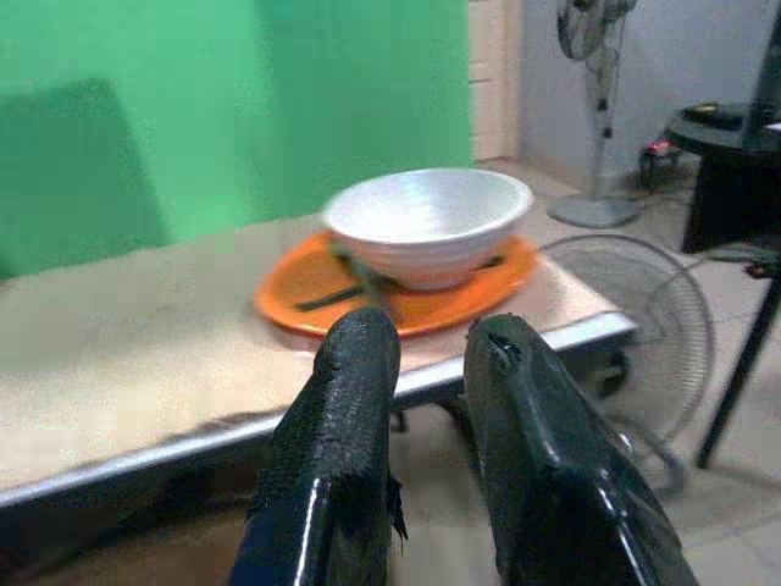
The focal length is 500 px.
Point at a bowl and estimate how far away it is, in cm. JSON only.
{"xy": [421, 226], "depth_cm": 43.9}
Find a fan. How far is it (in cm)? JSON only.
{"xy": [649, 393], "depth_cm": 86.5}
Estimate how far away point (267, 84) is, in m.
0.514
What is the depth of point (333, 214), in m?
0.416
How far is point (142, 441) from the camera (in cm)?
29.8
